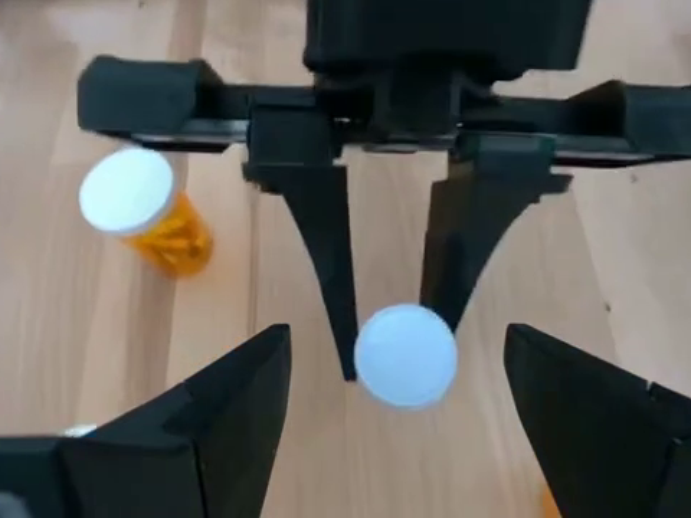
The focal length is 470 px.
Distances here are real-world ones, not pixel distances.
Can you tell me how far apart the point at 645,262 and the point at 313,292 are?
183mm

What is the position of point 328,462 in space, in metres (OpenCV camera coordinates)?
(-0.008, 0.098, 0.223)

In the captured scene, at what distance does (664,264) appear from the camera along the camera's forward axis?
0.821 feet

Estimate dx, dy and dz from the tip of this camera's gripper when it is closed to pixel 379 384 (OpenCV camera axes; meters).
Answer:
(-0.003, 0.012, 0.006)

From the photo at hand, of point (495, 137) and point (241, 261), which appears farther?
point (241, 261)

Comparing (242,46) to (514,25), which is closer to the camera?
(514,25)

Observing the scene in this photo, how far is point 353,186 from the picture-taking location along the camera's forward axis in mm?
283

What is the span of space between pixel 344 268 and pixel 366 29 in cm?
6.8

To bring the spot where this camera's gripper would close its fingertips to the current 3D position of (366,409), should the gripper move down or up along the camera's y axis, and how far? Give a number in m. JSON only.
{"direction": "down", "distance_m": 0.056}

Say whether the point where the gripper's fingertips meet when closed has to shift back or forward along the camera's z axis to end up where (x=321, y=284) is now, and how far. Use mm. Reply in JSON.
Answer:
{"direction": "forward", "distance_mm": 38}

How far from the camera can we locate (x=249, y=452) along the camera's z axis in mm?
77

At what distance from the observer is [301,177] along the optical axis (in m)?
0.130

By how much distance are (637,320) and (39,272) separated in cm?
33.5

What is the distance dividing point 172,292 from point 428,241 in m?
0.159

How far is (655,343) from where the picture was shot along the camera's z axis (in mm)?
234

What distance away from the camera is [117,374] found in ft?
0.810

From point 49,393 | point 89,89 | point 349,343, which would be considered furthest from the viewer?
point 49,393

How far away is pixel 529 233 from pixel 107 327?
242 mm

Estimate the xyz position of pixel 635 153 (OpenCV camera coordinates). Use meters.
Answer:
(0.081, -0.030, 0.129)

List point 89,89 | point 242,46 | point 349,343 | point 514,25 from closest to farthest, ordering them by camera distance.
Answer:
point 514,25, point 89,89, point 349,343, point 242,46

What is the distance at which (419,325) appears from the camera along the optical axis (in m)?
0.120

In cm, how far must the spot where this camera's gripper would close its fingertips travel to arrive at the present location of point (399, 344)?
1.0

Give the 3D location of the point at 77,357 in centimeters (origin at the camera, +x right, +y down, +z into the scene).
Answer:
(-14.5, 5.3, 25.2)

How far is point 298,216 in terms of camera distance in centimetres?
13.9

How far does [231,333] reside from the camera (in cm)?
25.2

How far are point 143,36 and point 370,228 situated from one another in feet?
0.773

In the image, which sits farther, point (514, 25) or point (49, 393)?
point (49, 393)
